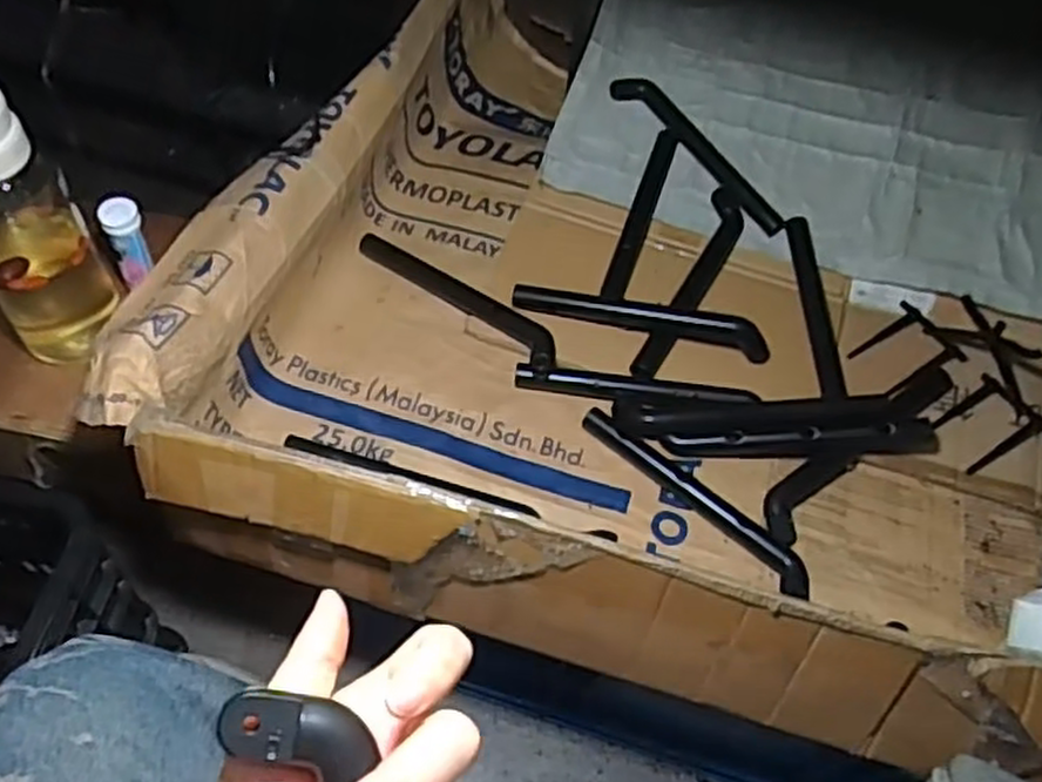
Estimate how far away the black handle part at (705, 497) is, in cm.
77.7
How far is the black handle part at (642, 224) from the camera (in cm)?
92.6
